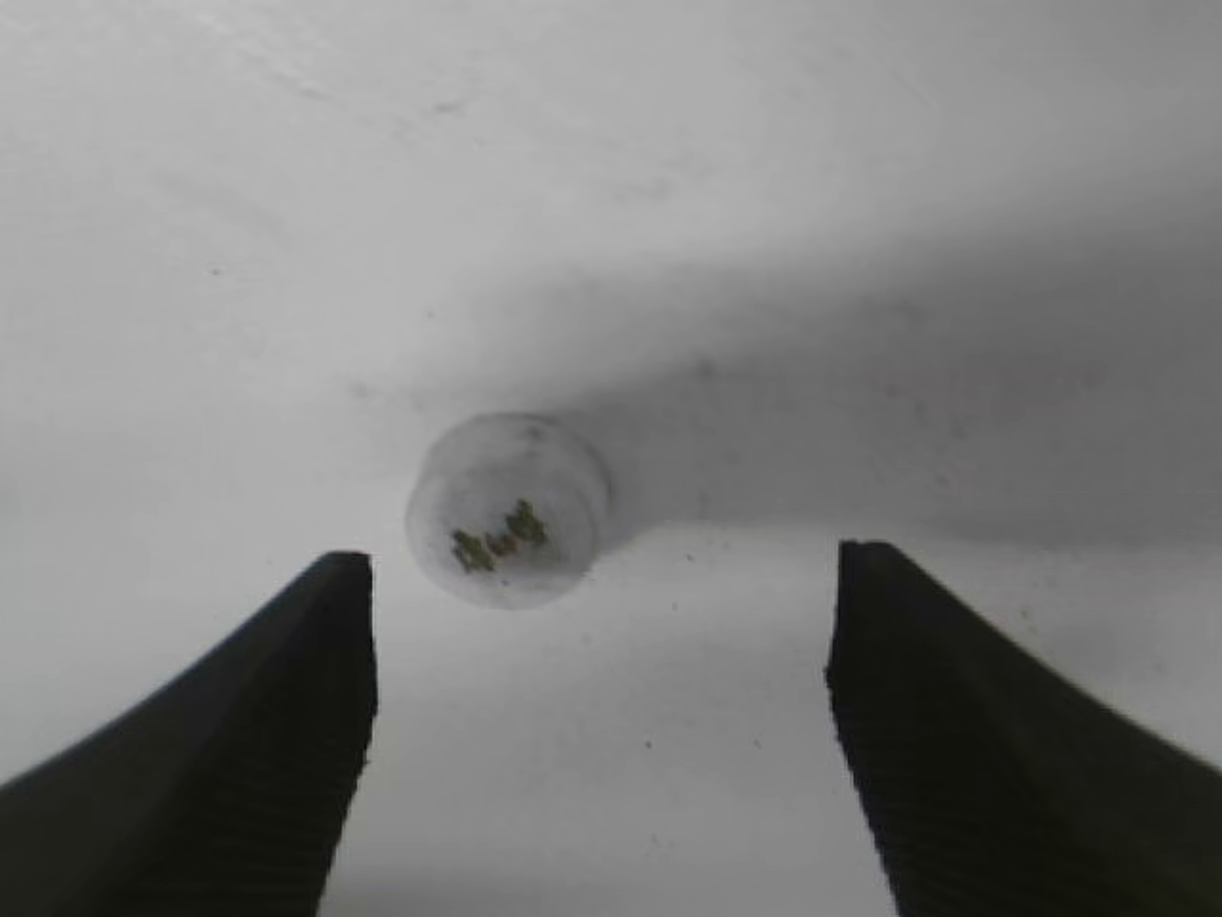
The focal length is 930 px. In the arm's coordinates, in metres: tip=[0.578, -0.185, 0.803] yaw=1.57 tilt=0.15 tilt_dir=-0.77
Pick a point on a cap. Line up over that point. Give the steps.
Cap: at (510, 511)
Going straight down, the gripper lands at: (623, 480)
Offset right in the picture ~ -0.018 m
Offset up in the picture ~ -0.007 m
Picture right, in the arm's axes = (cos(yaw), sin(yaw)) = (cos(1.57), sin(1.57)) = (0.001, 1.000)
Picture up, in the arm's axes = (-sin(yaw), cos(yaw)) = (-1.000, 0.001)
Move = offset right * picture right + offset up * picture up = -0.018 * (0.001, 1.000) + (-0.007) * (-1.000, 0.001) = (0.007, -0.018) m
Target = tip + move = (0.578, -0.185) + (0.007, -0.018) = (0.585, -0.203) m
Length of the move = sqrt(0.007**2 + (-0.018)**2) = 0.019 m
Lined up already (within 0.02 m)? 0.019 < 0.02, so yes
